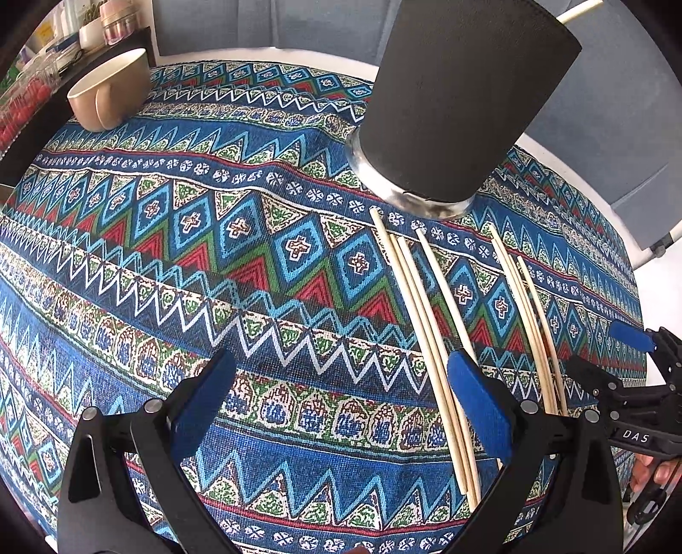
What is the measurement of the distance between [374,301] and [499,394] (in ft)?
0.287

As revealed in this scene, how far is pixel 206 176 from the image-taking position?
0.160m

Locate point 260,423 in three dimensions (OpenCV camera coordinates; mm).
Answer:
(-39, 72, 111)

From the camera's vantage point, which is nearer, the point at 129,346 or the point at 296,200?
the point at 129,346

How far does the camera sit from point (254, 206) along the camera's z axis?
150 millimetres

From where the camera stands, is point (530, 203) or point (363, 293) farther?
point (530, 203)

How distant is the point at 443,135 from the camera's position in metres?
0.124

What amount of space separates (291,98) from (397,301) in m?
0.214

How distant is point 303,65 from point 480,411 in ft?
1.205

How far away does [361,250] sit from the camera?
15.8cm

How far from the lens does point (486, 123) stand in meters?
0.108

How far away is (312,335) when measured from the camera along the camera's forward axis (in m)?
0.133

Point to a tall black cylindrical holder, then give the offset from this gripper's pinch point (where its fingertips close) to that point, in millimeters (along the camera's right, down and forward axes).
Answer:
(460, 98), offset (62, -126, -30)

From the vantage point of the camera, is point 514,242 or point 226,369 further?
point 514,242

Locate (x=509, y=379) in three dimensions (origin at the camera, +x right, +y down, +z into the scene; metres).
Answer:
(0.116, 0.069, 0.142)

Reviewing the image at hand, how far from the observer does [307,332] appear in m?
0.133

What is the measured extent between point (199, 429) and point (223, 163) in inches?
6.78

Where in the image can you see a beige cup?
(111,90)

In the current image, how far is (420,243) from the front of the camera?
0.170 metres
